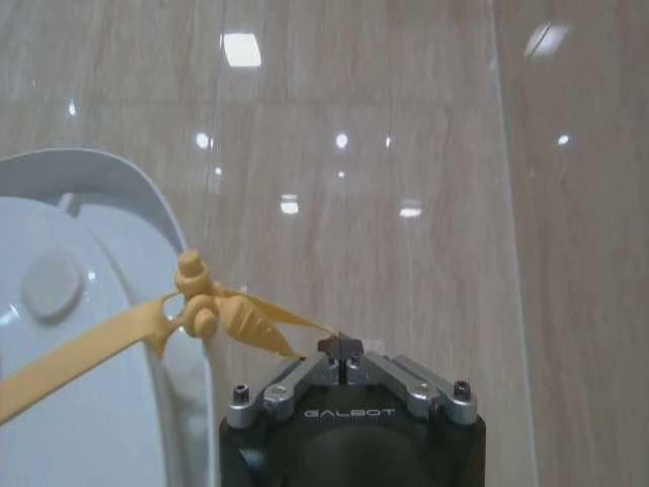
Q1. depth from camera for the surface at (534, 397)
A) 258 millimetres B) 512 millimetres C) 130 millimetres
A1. B) 512 millimetres

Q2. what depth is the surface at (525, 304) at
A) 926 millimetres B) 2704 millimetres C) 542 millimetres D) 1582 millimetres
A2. C) 542 millimetres

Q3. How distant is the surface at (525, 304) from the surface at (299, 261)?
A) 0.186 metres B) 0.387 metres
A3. B) 0.387 metres

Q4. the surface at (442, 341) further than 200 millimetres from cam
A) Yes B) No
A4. A) Yes

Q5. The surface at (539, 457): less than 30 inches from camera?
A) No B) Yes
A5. B) Yes

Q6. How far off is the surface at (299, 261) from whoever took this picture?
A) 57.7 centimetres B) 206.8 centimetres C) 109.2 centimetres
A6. A) 57.7 centimetres

